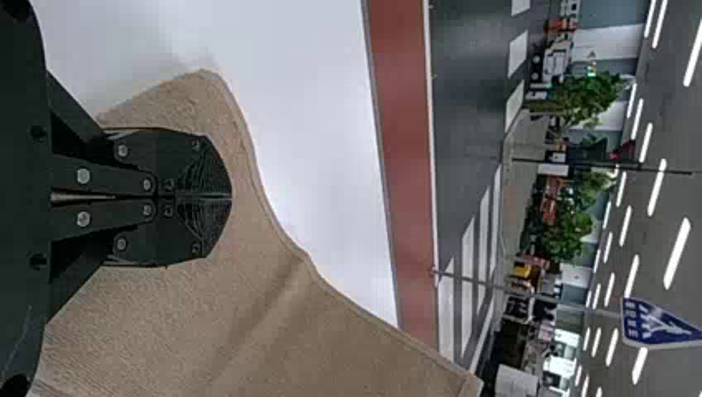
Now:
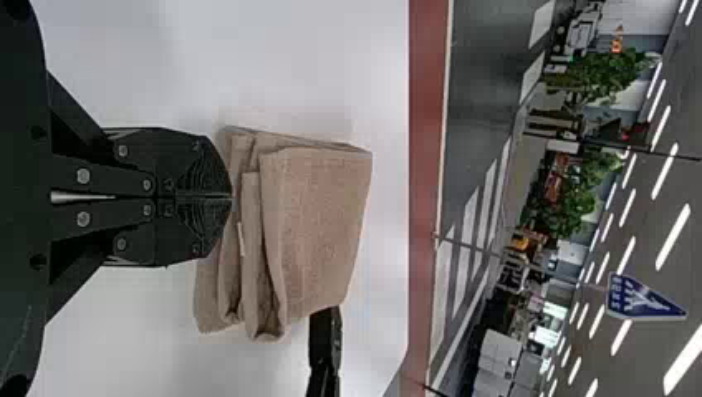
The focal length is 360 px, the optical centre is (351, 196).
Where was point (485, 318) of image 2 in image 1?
[496, 352]
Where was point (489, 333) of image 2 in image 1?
[501, 368]
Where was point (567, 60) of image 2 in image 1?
[546, 86]
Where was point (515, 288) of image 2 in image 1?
[523, 318]
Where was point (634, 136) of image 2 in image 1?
[622, 154]
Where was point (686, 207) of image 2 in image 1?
[685, 221]
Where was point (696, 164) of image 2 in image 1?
[688, 178]
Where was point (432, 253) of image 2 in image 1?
[433, 290]
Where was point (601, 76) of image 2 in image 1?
[582, 100]
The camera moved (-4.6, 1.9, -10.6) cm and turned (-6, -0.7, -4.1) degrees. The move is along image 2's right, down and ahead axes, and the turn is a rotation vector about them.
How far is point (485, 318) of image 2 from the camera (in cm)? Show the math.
In image 1: (496, 352)
Lens distortion: small
With the camera's turn undone = (496, 352) rotated by (6, 0.7, 4.1) degrees = (485, 319)
Parallax in y = 319 − 318 = 1 px, too small to triangulate
Depth ≈ 896.4 cm
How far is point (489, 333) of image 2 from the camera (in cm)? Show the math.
In image 1: (501, 368)
Lens distortion: small
With the camera's turn undone = (501, 368) rotated by (6, 0.7, 4.1) degrees = (489, 334)
Parallax in y = 334 − 333 = 1 px, too small to triangulate
Depth ≈ 810.1 cm
